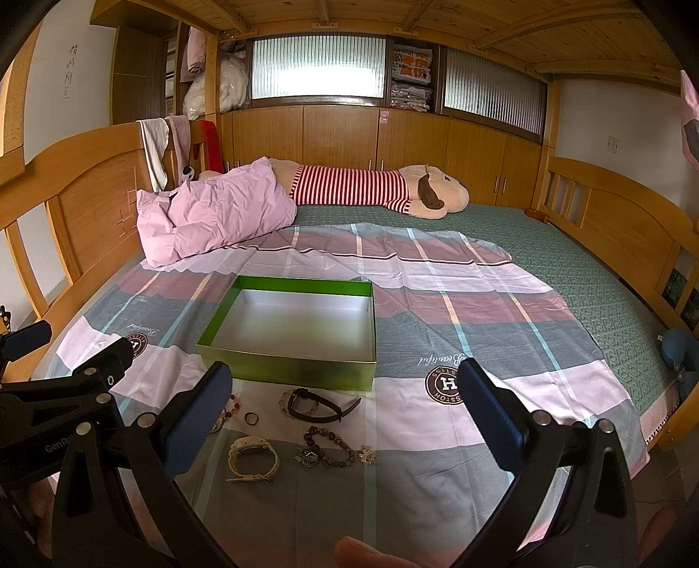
(1) Estimate how far pixel (x=184, y=225) lies from pixel (x=481, y=358) in the physical scene. Answer in meters. No need to be exact.
Solution: 0.85
(2) Estimate how far pixel (x=204, y=309) lies from pixel (x=544, y=299) in the physical scene. Answer in meters. No need to be exact.
Solution: 0.87
(3) Estimate how far pixel (x=339, y=121) lies from pixel (x=328, y=111) in the physical scene. Answer in meters. No need to be exact.
Solution: 0.08
(4) Please report the distance between the lens and pixel (x=544, y=299). Answer in meters. No need to be exact.
Solution: 0.61
(5) What depth does the camera see pixel (x=328, y=111) at? Answer in meters. No need to be exact.
Solution: 1.15
(6) does pixel (x=339, y=121) sit closer to the lens than pixel (x=204, y=309) does
(yes/no)
Solution: No
(7) what depth is pixel (x=140, y=225) at
Answer in meters. No need to be exact.
Solution: 0.64
(8) Pixel (x=184, y=225) further away than pixel (x=481, y=358)? (yes/no)
Solution: Yes
